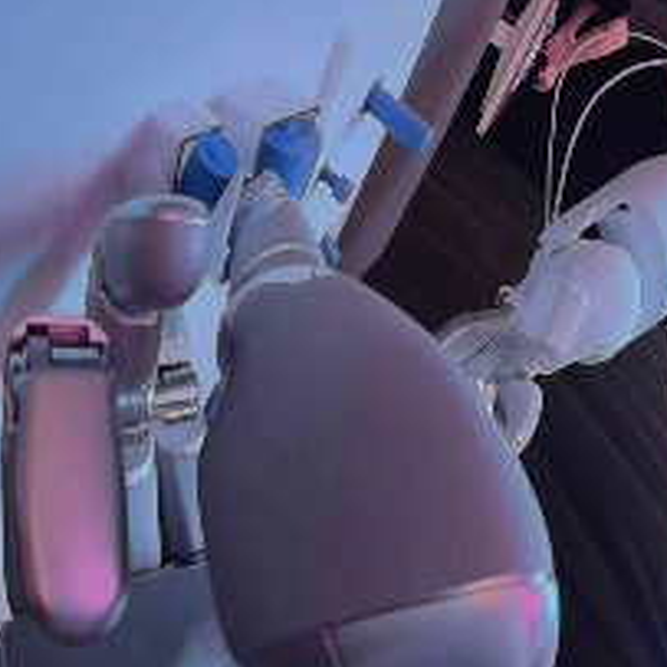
quick q: pixel (165, 14) farther from cam than pixel (478, 284)?

No

Tell me how far into the scene pixel (468, 34) sits, measured from the camera. I need it in meters.

0.45

Camera distance of pixel (586, 461) (meters)?

1.52

For this image, determine the depth of pixel (313, 142). I need it in meters.

0.16

Estimate depth: pixel (514, 192). I need it in meters.

2.37

At what distance from the camera does pixel (589, 537) appear (meters)?

1.34

